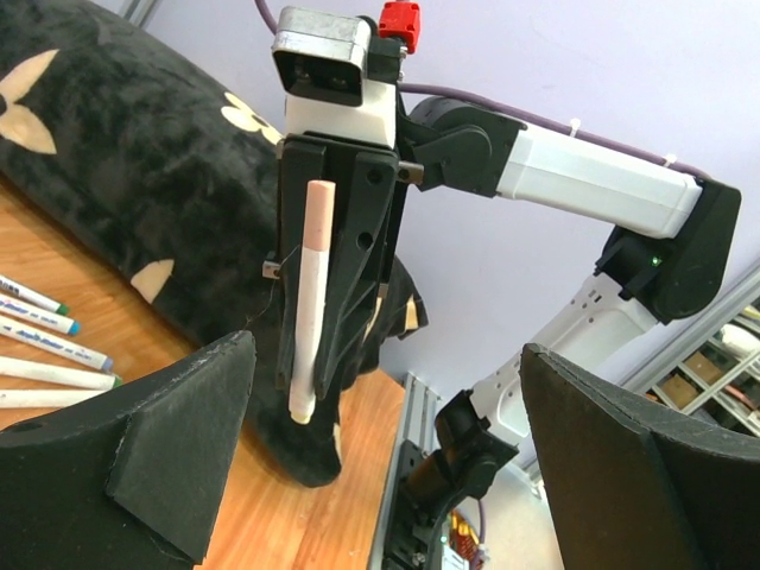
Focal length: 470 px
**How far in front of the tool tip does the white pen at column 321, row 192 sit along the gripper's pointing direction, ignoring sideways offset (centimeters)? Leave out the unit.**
8.0

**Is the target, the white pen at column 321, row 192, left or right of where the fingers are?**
left

